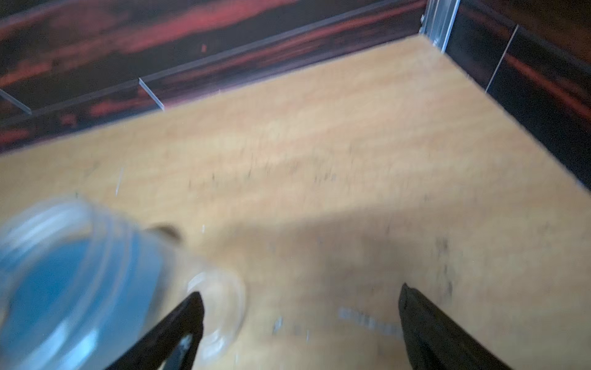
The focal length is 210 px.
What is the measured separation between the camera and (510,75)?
0.825 feet

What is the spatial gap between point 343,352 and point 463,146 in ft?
0.655

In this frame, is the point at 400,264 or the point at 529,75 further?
the point at 529,75

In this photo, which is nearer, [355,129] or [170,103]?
[355,129]

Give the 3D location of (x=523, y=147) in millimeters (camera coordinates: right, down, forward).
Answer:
(202, -30, 186)

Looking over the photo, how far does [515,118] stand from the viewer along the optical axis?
0.257 metres

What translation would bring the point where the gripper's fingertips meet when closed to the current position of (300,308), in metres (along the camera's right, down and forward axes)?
(0.001, 0.036, 0.059)

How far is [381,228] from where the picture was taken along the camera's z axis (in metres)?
0.174

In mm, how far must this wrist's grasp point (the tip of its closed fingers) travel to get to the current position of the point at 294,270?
77

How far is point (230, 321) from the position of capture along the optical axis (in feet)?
0.523

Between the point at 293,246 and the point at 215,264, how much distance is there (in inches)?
2.87

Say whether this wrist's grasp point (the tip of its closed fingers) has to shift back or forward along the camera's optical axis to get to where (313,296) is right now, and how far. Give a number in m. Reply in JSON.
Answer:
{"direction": "forward", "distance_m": 0.062}

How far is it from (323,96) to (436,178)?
17.5cm

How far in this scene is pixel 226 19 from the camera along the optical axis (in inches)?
12.12

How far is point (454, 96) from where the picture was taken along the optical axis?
237mm

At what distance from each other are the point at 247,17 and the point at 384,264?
0.357 metres

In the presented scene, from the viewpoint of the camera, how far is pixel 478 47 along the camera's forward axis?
28.9 cm

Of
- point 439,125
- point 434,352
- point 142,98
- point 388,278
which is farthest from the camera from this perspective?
point 142,98

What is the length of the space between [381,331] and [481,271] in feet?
0.263

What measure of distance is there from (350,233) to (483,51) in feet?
1.027

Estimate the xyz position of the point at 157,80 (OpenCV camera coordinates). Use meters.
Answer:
(-0.251, -0.168, 0.364)

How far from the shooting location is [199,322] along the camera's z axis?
0.095 m

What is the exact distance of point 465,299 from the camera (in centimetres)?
13.7

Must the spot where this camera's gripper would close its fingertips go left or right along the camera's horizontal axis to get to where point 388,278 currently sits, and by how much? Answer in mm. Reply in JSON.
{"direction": "right", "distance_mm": 65}

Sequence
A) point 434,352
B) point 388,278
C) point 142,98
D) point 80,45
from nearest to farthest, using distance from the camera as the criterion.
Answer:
point 434,352, point 388,278, point 80,45, point 142,98

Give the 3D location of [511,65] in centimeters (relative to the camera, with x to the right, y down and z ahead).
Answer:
(25.5, -13.2, 24.8)

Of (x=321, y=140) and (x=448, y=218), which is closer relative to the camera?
(x=448, y=218)
